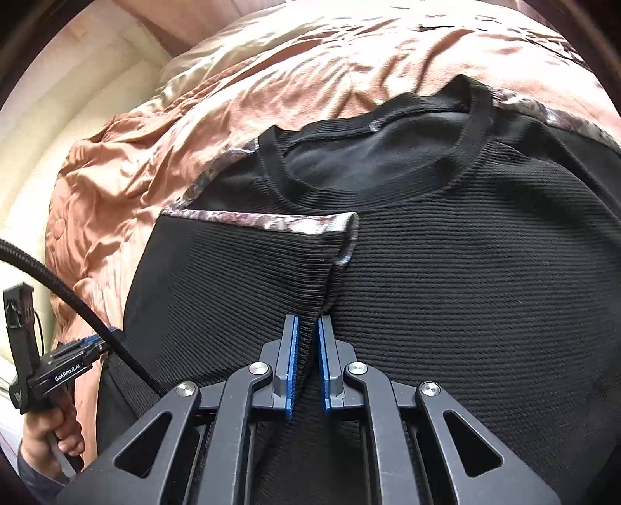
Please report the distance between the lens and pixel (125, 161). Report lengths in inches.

About 14.6 inches.

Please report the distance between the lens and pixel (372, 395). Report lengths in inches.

About 2.5 inches.

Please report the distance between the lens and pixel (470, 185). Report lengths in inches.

About 4.0 inches.

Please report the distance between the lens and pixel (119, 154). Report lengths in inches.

About 14.7 inches.

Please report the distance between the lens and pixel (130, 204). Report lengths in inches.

About 13.1 inches.

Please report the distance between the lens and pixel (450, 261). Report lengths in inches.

About 3.8 inches.

